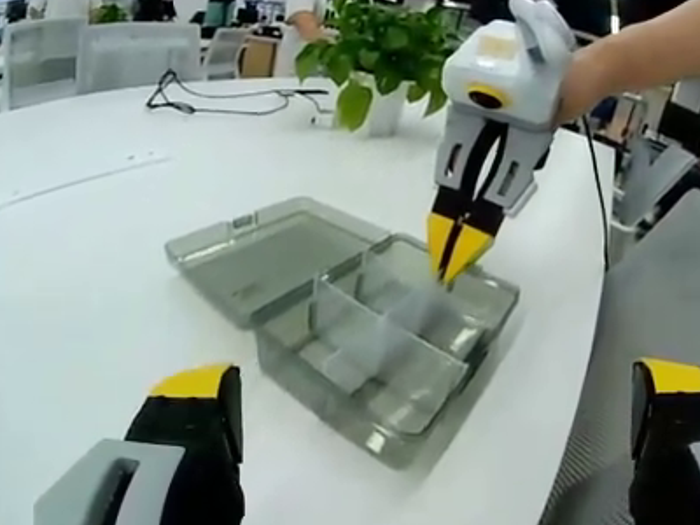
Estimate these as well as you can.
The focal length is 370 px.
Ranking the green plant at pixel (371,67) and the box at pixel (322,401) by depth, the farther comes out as the green plant.
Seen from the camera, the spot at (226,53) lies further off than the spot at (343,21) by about 71.2 inches.
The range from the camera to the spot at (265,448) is 7.2 inches.
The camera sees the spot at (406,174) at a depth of 22.3 inches.
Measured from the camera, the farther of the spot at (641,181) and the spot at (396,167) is the spot at (641,181).
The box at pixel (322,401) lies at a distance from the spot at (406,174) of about 17.3 inches.
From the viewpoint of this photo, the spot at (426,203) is 18.9 inches away.
